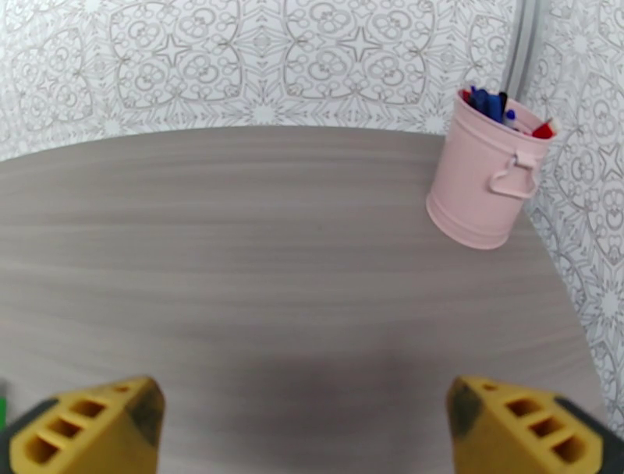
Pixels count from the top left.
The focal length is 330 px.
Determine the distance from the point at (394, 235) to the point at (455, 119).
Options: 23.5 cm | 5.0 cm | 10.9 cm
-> 10.9 cm
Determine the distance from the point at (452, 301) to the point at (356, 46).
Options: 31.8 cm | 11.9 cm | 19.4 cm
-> 31.8 cm
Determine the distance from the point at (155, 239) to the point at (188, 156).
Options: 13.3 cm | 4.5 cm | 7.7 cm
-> 13.3 cm
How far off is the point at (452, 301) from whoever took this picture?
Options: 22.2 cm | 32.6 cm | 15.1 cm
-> 22.2 cm
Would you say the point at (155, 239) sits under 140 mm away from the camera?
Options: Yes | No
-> No
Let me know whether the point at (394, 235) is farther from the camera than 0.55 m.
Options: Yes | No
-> No
